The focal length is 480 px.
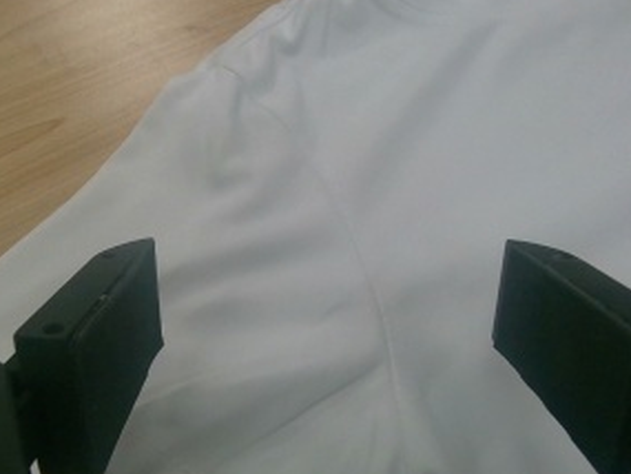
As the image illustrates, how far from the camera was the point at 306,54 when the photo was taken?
16.7 centimetres

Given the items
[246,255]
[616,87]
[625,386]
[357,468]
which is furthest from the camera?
[616,87]

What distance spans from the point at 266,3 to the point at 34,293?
0.428 ft

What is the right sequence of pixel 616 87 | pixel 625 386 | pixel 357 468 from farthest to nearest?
pixel 616 87 → pixel 357 468 → pixel 625 386

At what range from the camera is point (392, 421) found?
0.364 feet

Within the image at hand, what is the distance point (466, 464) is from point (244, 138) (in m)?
0.106

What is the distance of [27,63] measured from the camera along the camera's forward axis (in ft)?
0.517

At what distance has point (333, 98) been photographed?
158 millimetres

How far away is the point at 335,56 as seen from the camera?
0.168 metres

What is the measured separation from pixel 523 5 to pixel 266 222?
13.6 centimetres

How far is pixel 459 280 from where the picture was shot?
5.10 inches

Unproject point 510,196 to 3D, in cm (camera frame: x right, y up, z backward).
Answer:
(5.7, 1.2, -14.4)

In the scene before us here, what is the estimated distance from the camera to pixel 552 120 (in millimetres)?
160

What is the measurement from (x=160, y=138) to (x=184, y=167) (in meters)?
0.014

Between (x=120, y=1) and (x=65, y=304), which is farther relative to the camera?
(x=120, y=1)

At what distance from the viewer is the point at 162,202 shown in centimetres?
13.5

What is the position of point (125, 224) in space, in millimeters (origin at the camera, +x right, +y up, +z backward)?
(-53, 3, -131)

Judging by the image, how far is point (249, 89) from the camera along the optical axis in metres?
0.158

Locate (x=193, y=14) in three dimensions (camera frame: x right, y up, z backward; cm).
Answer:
(-4.5, 8.2, -17.4)

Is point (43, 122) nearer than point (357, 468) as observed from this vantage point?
No

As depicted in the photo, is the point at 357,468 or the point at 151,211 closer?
the point at 357,468

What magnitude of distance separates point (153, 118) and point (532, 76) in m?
0.128
